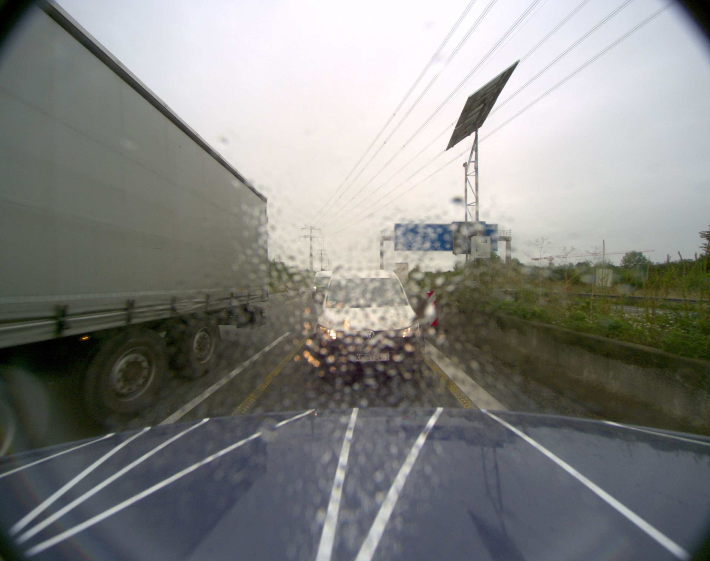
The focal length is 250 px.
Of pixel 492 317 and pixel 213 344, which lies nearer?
pixel 213 344

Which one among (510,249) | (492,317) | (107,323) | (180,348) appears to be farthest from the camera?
(510,249)

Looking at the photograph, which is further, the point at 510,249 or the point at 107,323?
the point at 510,249

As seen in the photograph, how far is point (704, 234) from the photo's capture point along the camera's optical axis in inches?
977

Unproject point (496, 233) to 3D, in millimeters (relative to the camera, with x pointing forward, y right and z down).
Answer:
(38572, 21633, -7710)

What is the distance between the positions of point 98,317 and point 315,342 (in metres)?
2.43

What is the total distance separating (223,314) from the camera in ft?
15.6

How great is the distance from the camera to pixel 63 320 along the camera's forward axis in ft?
7.06

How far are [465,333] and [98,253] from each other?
21.6 feet

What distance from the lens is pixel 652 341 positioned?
10.2ft

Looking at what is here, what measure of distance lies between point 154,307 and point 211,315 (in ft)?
4.15

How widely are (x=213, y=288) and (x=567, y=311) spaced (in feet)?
22.7

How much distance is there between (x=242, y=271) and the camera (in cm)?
551

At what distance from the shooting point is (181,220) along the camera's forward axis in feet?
12.1

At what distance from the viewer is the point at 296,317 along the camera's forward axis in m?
11.8

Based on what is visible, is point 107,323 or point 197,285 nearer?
point 107,323

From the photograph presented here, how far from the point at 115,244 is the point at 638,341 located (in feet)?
20.6

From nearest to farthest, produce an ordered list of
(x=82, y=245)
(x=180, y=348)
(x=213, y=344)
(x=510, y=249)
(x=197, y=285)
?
(x=82, y=245), (x=180, y=348), (x=197, y=285), (x=213, y=344), (x=510, y=249)

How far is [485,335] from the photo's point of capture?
5.19 metres

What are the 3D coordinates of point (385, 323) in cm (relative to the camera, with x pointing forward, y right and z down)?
(392, 45, 63)

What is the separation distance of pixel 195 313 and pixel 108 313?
137 centimetres

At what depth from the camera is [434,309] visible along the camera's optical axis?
7061 millimetres

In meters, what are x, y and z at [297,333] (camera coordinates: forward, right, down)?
(8.14, -1.92, 1.64)
